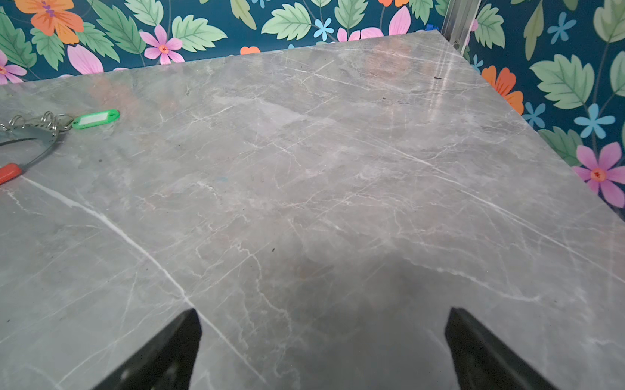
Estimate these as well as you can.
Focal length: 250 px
If I drew a straight line from point 564,189 to point 24,24, how long would it be, in centimetres? Just the number.
=> 66.8
In this photo, does point 237,357 lie less than 8 centimetres from the point the shot was taken from? (Y/N)
=> N.
Is point 24,24 in excess of 88 centimetres from the lens? (Y/N)
=> N.
I want to know how far point 248,359 is from the camera. I need it in centimetres. Just the number.
=> 15.6
how far past point 244,381 is point 398,149, depth-wise
I need it in centimetres. Just the number.
=> 8.8
